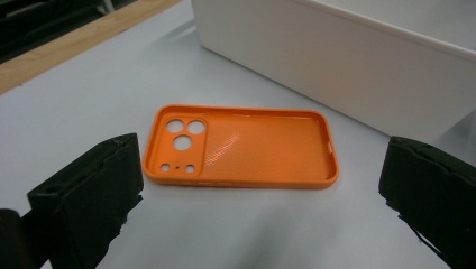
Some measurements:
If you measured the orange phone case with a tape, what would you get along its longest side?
Approximately 6.2 inches.
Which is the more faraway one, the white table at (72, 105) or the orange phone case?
Probably the white table.
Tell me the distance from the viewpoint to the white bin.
Its depth is about 7.2 inches.
